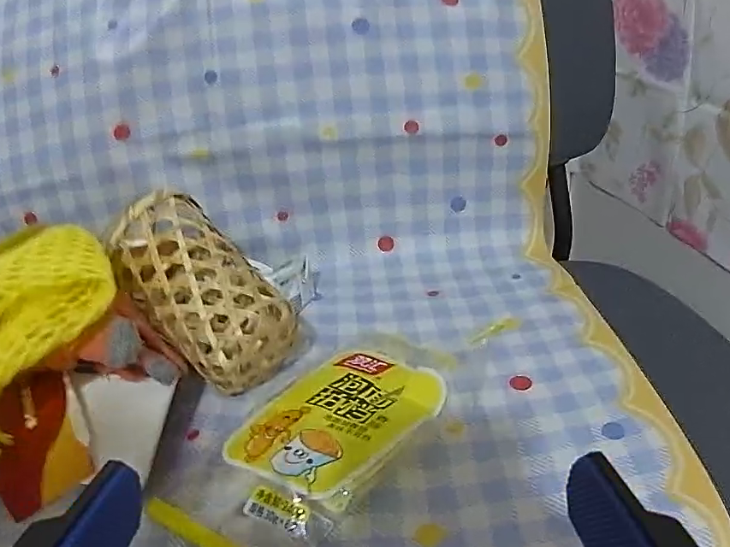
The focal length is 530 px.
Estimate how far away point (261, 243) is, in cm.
47.7
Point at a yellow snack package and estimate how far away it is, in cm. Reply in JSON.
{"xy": [337, 428], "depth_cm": 26.6}
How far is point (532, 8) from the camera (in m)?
0.391
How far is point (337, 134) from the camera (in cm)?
43.0
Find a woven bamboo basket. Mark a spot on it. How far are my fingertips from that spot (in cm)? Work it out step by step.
Where the fingertips would meet: at (356, 466), depth ≈ 12.9 cm
Woven bamboo basket: at (209, 300), depth ≈ 31.6 cm
Forward = object depth - fingertip depth = 31.6 - 12.9 = 18.7 cm
Right of the fingertips ≈ -8.9 cm
Down from the fingertips ≈ -4.9 cm
Total distance = sqrt(forward^2 + right^2 + down^2) = sqrt(18.7^2 + (-8.9)^2 + (-4.9)^2) = 21.3 cm
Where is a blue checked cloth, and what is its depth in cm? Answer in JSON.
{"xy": [269, 103], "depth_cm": 41.2}
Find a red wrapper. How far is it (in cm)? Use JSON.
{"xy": [33, 449], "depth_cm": 27.3}
